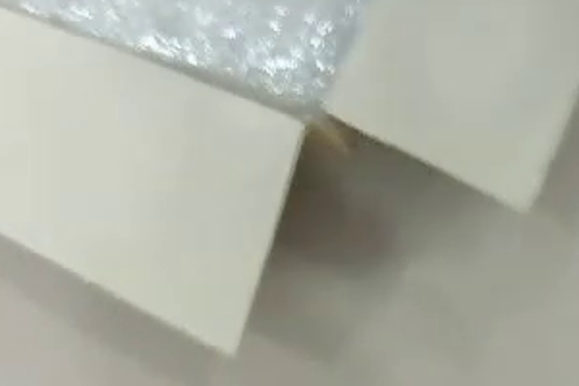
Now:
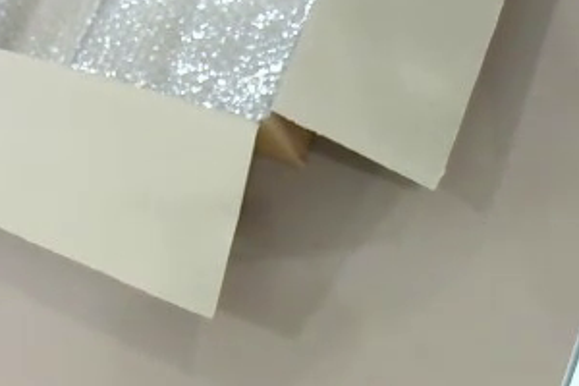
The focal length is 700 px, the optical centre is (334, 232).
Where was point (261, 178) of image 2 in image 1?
[299, 164]
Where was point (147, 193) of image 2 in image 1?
[157, 198]
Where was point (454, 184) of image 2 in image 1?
[540, 191]
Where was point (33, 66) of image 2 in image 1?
[11, 21]
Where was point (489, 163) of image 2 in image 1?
out of view
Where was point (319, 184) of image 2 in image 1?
[372, 177]
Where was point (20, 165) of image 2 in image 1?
out of view
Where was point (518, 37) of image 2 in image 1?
out of view
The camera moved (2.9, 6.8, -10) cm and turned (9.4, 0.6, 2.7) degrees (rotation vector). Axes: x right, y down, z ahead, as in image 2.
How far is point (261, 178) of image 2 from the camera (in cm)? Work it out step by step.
In image 1: (299, 164)
Lens distortion: small
With the camera's turn undone = (299, 164) rotated by (-9.4, -0.6, -2.7) degrees = (291, 281)
Disparity in y = 281 - 178 = 103 px
Pixels from centre = 281 - 232 = 49 px
Depth = (focal length · move down - pixels from centre · move ahead) / disparity = (700 · 6.8 - 49 · (-10)) / 103 = (4760 - (-490)) / 103 = 5250 / 103 = 51.0 cm
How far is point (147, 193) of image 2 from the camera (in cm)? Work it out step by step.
In image 1: (157, 198)
Lens distortion: small
With the camera's turn undone = (157, 198) rotated by (-9.4, -0.6, -2.7) degrees = (149, 322)
Disparity in y = 322 - 193 = 129 px
Pixels from centre = 322 - 232 = 90 px
Depth = (focal length · move down - pixels from centre · move ahead) / disparity = (700 · 6.8 - 90 · (-10)) / 129 = (4760 - (-900)) / 129 = 5660 / 129 = 43.9 cm
